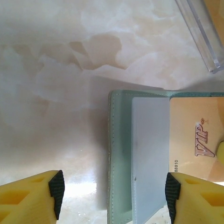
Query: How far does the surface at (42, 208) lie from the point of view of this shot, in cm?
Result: 6.9 centimeters
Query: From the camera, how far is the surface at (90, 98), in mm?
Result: 139 millimeters
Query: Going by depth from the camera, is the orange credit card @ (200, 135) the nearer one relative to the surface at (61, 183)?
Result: No
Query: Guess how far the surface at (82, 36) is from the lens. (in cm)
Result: 13.4 centimeters
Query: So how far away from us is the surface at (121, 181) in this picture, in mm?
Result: 134 millimeters
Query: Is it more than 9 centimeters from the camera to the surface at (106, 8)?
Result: Yes
